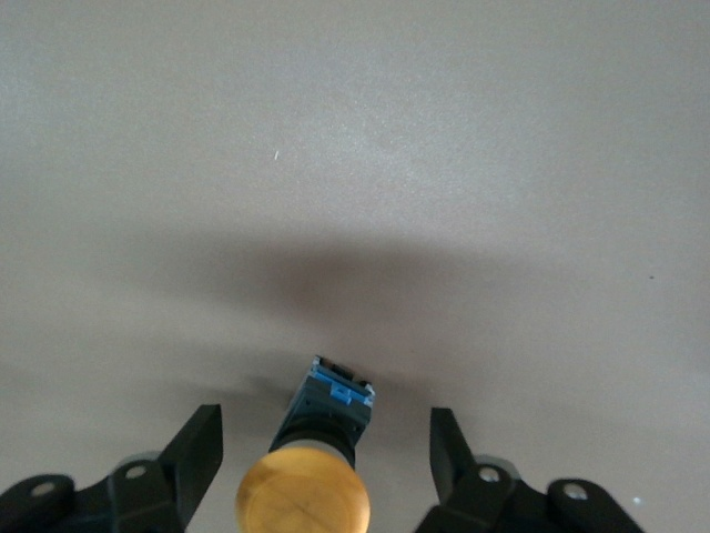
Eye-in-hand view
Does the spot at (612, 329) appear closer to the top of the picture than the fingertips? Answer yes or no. Yes
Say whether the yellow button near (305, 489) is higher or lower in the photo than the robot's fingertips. Lower
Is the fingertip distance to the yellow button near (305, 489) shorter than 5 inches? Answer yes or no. Yes
